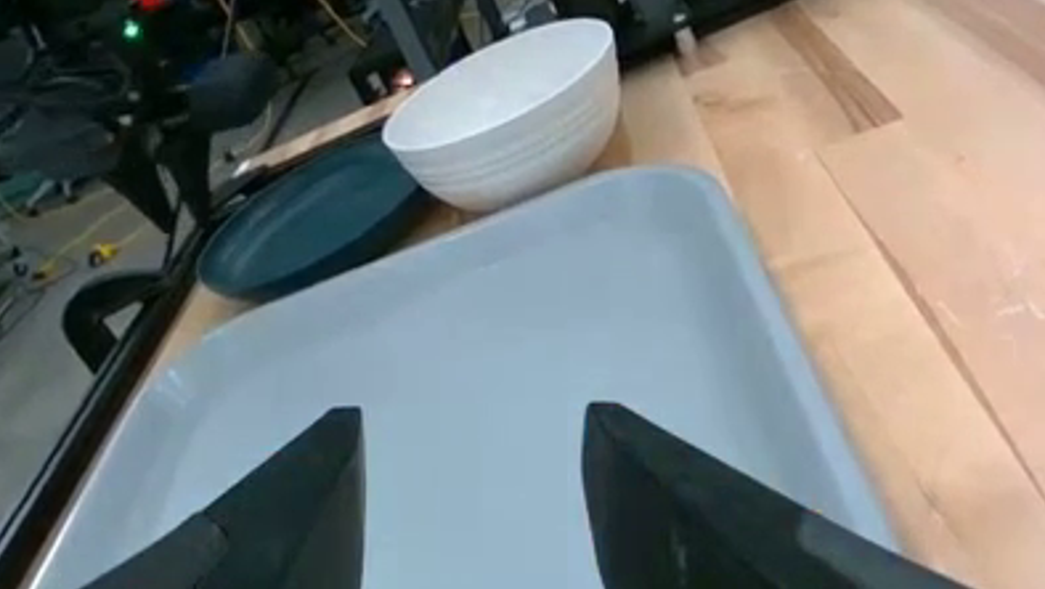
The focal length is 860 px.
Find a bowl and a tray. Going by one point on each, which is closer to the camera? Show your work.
Bowl: at (494, 136), depth: about 47.3 cm
Tray: at (595, 298), depth: about 42.1 cm
Depths: 42.1 < 47.3
Closer: tray
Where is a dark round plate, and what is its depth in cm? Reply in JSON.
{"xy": [340, 208], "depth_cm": 64.2}
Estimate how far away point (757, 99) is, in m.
0.512
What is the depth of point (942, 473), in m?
0.262
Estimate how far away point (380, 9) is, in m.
2.017
